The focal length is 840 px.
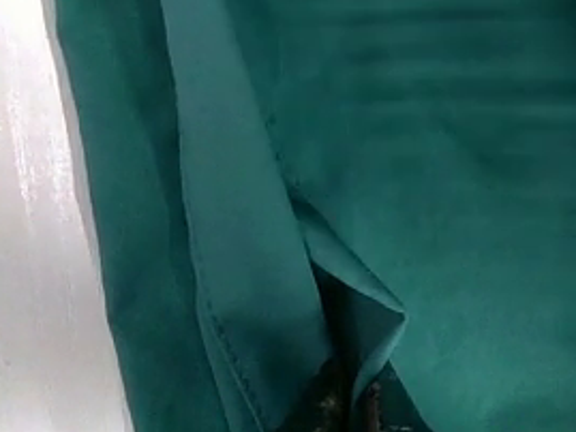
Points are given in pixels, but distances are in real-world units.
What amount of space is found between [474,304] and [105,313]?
6.6 centimetres

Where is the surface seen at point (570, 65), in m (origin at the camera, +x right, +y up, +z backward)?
(0.049, 0.026, -0.141)

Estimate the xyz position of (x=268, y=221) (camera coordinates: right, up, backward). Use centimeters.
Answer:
(-0.3, -0.1, -13.2)

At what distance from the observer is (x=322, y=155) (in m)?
0.140

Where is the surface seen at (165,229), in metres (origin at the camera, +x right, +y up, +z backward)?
(-0.019, -0.003, -0.132)

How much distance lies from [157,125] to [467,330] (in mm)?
68

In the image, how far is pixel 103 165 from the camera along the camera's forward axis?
0.416 feet

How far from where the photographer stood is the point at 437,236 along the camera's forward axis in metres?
0.147

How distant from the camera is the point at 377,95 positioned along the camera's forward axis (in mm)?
140

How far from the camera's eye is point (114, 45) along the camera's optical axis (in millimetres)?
124

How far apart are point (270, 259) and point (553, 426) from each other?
74 millimetres

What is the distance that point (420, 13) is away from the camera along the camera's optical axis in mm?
136

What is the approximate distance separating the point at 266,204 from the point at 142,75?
0.088ft

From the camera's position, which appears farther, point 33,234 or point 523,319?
point 523,319

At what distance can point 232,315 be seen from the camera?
134mm

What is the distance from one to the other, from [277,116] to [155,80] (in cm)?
2.1

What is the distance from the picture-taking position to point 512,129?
0.144 m

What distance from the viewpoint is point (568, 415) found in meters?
0.162

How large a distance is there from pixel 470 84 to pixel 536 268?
0.037 meters
